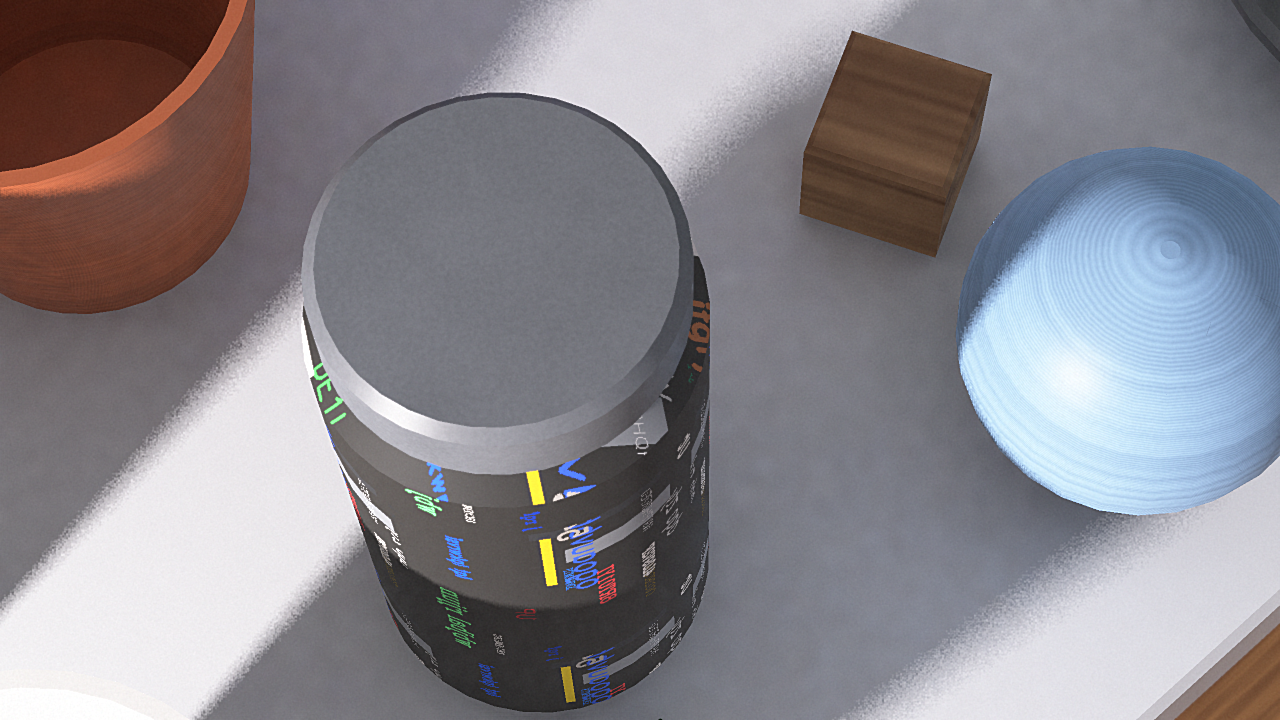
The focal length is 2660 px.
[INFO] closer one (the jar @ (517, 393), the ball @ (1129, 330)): the jar
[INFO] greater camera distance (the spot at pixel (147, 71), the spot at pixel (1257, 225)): the spot at pixel (147, 71)
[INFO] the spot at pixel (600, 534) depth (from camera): 41 centimeters
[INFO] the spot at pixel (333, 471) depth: 51 centimeters
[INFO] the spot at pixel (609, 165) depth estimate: 39 centimeters
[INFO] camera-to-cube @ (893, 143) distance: 51 centimeters
